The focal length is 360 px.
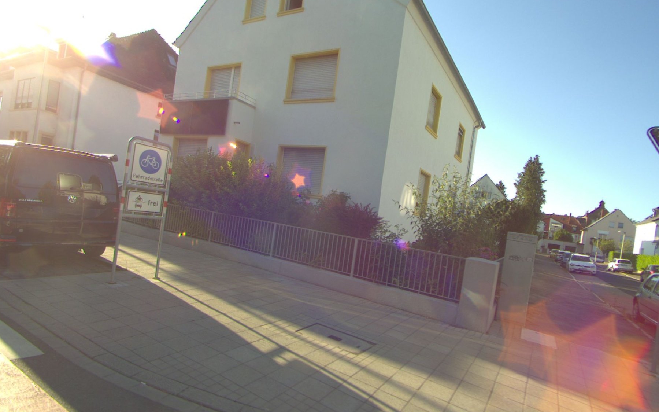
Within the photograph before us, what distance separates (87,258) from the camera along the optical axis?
731 cm

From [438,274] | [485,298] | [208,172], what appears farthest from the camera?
[208,172]

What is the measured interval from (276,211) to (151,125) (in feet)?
62.8

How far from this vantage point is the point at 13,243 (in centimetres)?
560

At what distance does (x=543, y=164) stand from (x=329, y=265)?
2240 inches

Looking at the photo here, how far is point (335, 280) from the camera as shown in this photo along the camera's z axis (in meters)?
7.13

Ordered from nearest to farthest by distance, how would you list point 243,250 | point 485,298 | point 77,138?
point 485,298, point 243,250, point 77,138

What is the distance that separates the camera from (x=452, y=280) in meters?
6.24

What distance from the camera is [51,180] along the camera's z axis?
5.96 m

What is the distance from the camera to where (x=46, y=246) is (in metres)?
5.89

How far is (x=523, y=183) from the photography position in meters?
54.4

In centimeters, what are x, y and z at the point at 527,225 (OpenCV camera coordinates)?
(882, 86, 1599)

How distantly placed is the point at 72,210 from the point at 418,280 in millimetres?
6210

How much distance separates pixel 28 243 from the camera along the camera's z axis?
5.72m

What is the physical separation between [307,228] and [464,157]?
1256 centimetres

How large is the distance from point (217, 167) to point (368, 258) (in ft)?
15.5

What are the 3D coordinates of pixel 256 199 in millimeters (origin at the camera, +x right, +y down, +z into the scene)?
(-1792, -153, 8898)

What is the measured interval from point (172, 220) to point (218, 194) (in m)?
2.19

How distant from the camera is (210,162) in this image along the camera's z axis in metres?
10.1

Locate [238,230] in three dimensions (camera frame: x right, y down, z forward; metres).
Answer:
(-2.24, 0.59, 8.88)

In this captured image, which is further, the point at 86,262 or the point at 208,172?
the point at 208,172

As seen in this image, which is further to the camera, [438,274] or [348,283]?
[348,283]

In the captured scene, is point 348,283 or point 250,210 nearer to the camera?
point 348,283
